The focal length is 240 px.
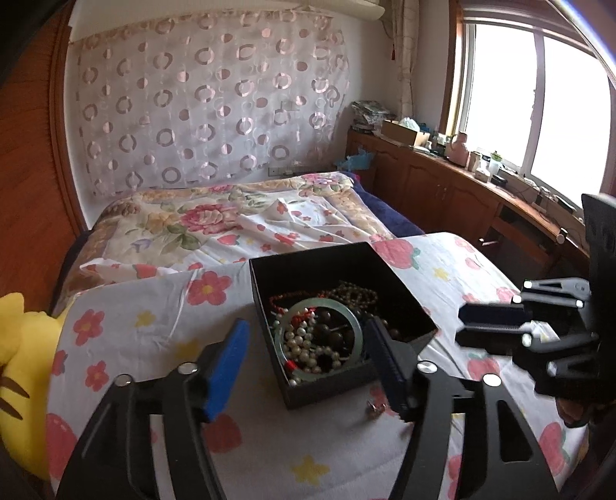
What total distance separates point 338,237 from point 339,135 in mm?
1548

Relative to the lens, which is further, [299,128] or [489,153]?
[299,128]

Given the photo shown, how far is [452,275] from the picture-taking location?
0.30 metres

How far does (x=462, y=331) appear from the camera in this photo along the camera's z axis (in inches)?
4.57

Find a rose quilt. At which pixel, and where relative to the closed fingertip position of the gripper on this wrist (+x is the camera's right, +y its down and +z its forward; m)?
(200, 223), offset (-0.417, -0.184, 0.722)

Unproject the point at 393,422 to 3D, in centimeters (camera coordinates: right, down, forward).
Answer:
(6.9, 13.0, 15.0)

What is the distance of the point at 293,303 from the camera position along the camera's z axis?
0.24 meters

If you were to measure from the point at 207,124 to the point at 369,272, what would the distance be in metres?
1.79

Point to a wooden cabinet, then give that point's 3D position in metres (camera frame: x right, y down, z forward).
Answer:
(439,186), at (0.820, -0.470, 1.264)

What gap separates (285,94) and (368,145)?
0.80m

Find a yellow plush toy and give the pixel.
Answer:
[19, 365]

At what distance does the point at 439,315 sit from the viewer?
0.24 metres

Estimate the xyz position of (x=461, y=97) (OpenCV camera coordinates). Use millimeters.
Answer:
(1223, -1316, 1241)

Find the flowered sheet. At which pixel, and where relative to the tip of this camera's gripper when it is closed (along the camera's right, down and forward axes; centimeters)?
[270,442], offset (-2.7, 9.8, 0.4)

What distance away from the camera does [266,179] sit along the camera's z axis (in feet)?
6.36

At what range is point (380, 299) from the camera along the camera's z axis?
0.23 meters

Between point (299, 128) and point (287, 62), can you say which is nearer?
point (287, 62)

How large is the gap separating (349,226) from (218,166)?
1.38 meters

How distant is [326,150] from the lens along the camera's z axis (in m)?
1.93

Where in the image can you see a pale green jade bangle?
[354, 322]

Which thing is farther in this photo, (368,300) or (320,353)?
(368,300)

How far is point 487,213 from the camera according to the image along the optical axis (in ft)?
3.26

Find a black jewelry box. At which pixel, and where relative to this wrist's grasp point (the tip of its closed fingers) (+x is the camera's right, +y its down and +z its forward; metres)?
(270, 277), offset (-0.035, -0.020, 0.092)
